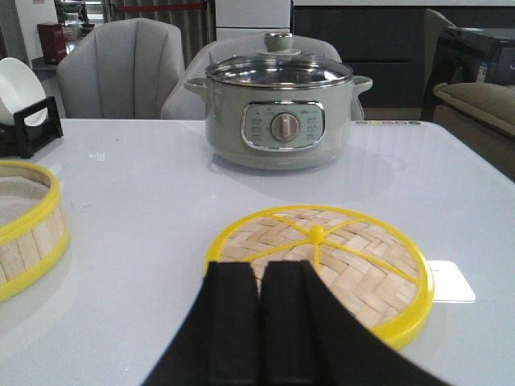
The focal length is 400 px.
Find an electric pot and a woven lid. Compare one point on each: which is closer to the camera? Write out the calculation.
Electric pot: pixel (278, 104), depth ≈ 54.8 cm
Woven lid: pixel (367, 263), depth ≈ 36.3 cm
Compare the depths: 36.3 < 54.8
Answer: woven lid
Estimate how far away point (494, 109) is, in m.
1.29
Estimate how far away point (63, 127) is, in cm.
82.9
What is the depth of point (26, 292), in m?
0.38
